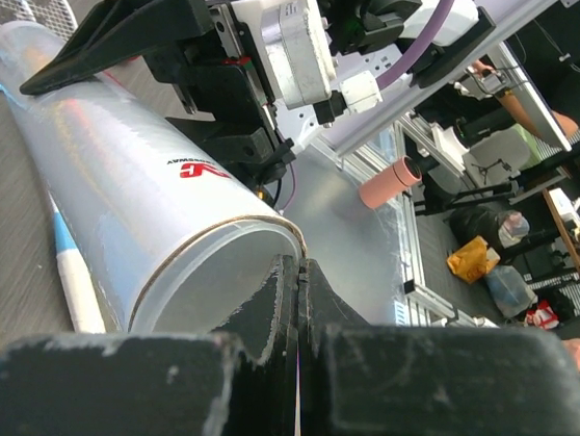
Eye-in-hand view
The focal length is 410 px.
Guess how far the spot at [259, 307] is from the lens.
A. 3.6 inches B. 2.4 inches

A

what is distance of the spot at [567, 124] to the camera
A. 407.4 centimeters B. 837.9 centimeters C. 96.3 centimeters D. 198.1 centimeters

C

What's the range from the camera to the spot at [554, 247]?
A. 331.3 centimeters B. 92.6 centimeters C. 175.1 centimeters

A

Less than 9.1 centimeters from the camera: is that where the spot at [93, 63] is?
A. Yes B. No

B

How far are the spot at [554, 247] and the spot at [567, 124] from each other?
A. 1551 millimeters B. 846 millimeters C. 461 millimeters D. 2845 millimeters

D

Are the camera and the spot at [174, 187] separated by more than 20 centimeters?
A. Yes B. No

B

